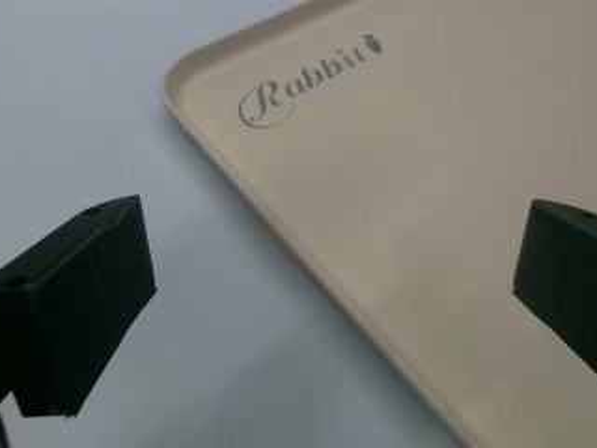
nearer item, the point at <30, 340> vs the point at <131, 167>: The point at <30, 340>
direct distance the point at <402, 176>–the point at <131, 167>: 129 millimeters
the point at <338, 120> / the point at <25, 189> distance: 154 millimeters
larger camera distance the point at <176, 36> or the point at <25, 189>: The point at <176, 36>
